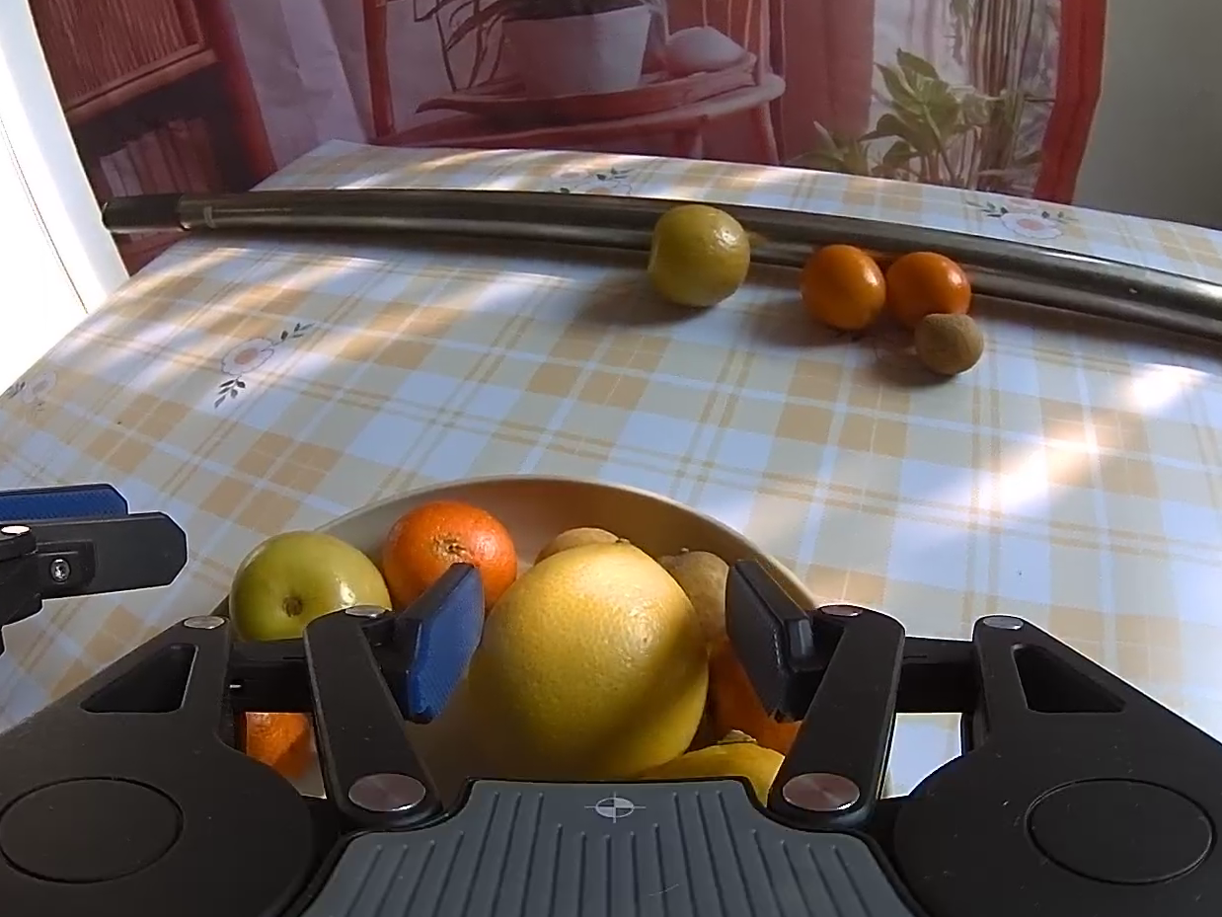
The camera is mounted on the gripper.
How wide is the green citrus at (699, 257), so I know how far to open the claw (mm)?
Roughly 46 millimetres.

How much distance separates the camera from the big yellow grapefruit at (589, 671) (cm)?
11.6 centimetres or so.

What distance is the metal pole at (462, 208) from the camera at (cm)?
Close to 40.7 centimetres.

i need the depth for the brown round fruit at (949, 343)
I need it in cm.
Approximately 27.6 centimetres.

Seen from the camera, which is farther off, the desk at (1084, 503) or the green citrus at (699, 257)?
That would be the green citrus.

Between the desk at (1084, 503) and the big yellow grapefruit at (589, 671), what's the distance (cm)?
Just about 20.8 centimetres.

